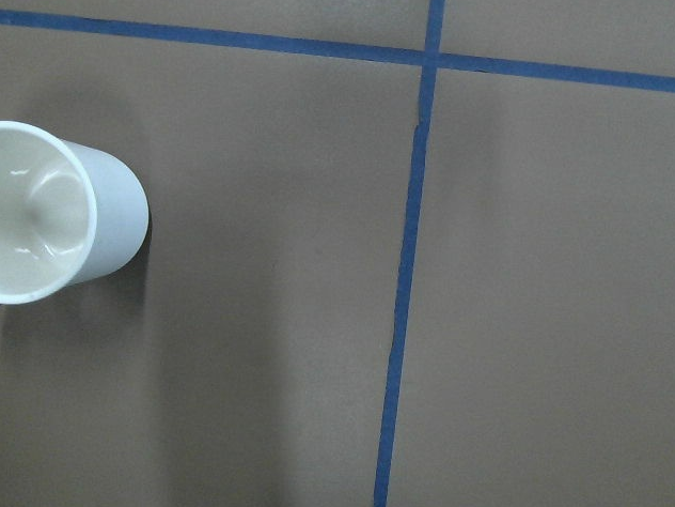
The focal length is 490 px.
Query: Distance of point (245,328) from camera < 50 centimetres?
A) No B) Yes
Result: B
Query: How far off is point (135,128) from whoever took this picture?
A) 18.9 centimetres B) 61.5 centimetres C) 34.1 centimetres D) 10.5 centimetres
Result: C
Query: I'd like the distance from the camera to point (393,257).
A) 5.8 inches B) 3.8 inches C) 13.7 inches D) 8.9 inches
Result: C
